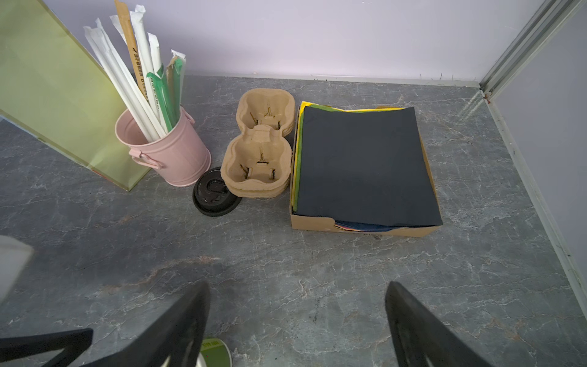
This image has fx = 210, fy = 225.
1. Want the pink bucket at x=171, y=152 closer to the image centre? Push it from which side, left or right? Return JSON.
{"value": "left"}
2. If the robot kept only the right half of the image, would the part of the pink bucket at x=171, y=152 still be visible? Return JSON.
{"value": "no"}
